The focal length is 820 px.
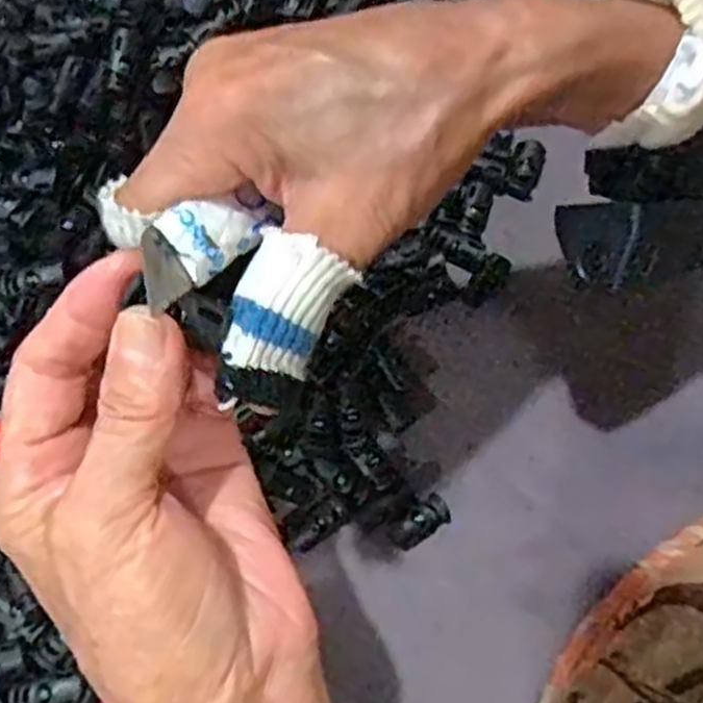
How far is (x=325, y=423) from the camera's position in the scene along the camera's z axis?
0.362 metres

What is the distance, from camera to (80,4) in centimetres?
36.0

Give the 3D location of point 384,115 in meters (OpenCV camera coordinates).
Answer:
(0.008, -0.057, 0.195)

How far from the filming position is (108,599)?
0.185 m

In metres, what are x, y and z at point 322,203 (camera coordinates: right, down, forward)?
(-0.007, -0.036, 0.198)

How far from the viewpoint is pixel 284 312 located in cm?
20.2

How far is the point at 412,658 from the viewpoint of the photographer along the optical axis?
355 mm

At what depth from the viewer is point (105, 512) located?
7.24 inches

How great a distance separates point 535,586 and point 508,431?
0.216ft

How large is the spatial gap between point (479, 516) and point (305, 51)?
0.775 ft

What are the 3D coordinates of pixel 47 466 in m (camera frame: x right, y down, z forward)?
(-0.078, 0.029, 0.208)

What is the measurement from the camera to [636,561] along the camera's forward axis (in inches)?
14.40

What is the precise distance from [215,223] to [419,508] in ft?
0.650

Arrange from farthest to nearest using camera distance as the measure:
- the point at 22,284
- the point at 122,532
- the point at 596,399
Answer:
the point at 596,399
the point at 22,284
the point at 122,532

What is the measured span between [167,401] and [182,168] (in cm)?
5.7

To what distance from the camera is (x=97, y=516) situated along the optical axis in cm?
18.3

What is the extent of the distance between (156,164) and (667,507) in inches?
10.93

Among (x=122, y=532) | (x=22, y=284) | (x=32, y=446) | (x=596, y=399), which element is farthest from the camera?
(x=596, y=399)

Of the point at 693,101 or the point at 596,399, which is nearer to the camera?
the point at 693,101

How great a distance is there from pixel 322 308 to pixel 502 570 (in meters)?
0.202

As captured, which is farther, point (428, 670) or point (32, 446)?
point (428, 670)

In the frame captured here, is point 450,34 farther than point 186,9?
No

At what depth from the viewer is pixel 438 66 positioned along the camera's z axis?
19.8 cm
